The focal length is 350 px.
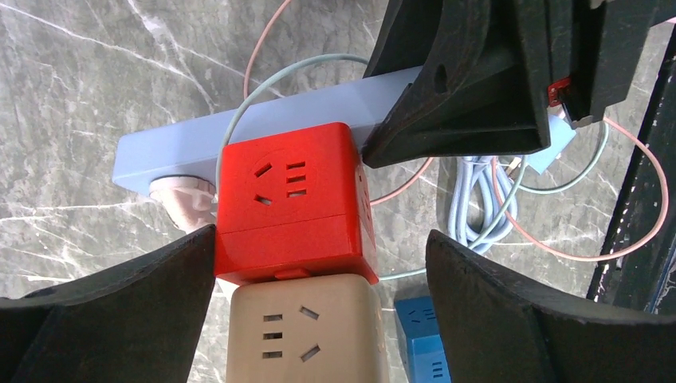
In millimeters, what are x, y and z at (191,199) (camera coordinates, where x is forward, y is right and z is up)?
(182, -77, -3)

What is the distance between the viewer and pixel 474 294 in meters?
0.094

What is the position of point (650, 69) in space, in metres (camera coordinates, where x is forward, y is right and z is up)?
(0.300, 0.275, 0.109)

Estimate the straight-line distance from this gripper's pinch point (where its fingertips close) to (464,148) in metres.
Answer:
0.073

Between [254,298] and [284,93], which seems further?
[284,93]

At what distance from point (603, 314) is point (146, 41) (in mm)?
328

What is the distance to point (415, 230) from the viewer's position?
12.72 inches

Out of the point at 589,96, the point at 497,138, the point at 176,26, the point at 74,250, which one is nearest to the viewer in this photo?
the point at 589,96

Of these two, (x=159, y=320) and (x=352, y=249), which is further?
(x=352, y=249)

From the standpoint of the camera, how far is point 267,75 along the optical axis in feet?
0.937

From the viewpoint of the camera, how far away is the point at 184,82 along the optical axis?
0.283m

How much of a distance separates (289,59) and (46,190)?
24.1cm

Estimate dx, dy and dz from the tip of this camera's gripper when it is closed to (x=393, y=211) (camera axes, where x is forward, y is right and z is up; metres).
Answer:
(0.169, 0.058, 0.001)

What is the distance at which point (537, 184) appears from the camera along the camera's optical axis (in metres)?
0.319

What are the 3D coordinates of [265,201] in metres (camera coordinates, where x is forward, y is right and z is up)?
(0.139, -0.029, -0.003)

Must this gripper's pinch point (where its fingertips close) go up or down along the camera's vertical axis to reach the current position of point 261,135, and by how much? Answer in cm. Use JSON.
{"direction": "up", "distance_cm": 4.5}

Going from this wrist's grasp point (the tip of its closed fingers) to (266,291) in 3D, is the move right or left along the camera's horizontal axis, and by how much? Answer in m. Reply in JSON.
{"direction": "left", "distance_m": 0.020}

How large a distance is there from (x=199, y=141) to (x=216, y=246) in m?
0.064

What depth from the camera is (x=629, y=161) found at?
31.8cm

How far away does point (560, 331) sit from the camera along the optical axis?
5.8 cm

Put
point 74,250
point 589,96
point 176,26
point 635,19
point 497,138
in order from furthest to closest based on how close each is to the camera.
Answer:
point 74,250 → point 176,26 → point 497,138 → point 589,96 → point 635,19

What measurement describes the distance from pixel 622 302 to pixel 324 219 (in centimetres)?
38.6

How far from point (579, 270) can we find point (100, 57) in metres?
0.478

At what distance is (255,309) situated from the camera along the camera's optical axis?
127 millimetres

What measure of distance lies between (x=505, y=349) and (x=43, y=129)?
0.364 m

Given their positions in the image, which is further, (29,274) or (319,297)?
(29,274)

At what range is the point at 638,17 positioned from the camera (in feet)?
0.261
